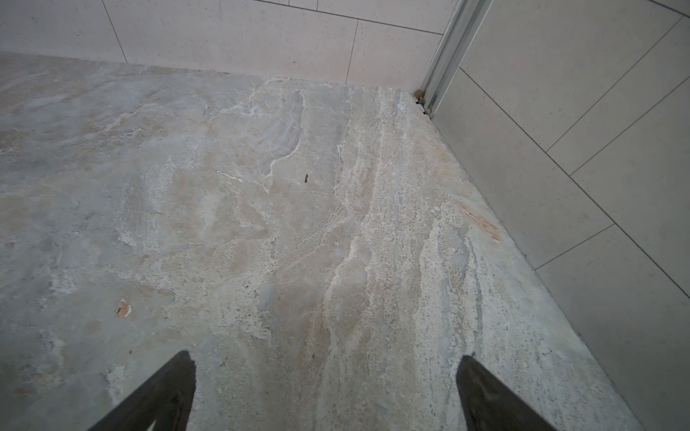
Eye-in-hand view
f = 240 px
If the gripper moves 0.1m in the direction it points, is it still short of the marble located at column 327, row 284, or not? no
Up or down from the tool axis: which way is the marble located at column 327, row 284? down
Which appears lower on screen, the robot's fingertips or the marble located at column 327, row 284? the robot's fingertips
